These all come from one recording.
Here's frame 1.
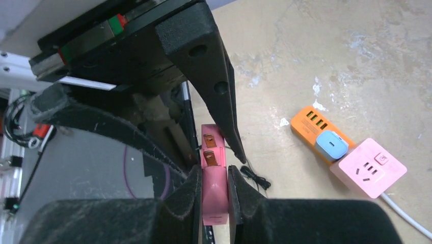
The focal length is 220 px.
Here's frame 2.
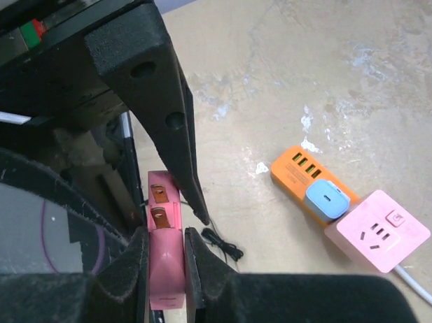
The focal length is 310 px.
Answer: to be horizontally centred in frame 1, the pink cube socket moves left.
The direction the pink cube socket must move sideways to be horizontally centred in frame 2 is left.
